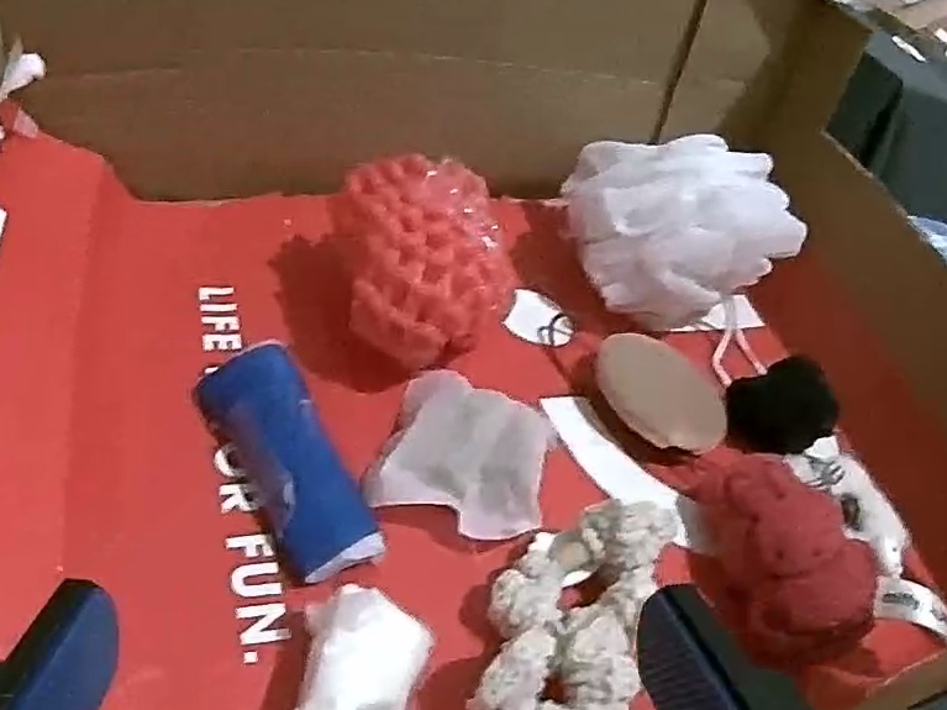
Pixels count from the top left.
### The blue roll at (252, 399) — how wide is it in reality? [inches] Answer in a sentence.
The width across the blue roll at (252, 399) works out to 1.0 in.

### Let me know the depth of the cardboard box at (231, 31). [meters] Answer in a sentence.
The cardboard box at (231, 31) appears at a camera distance of 0.253 m.

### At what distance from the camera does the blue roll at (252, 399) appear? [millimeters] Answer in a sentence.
The estimated depth of the blue roll at (252, 399) from the camera is 220 mm.

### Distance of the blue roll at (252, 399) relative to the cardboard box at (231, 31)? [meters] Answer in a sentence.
Taking depth into account, the cardboard box at (231, 31) and the blue roll at (252, 399) are 0.138 m apart.

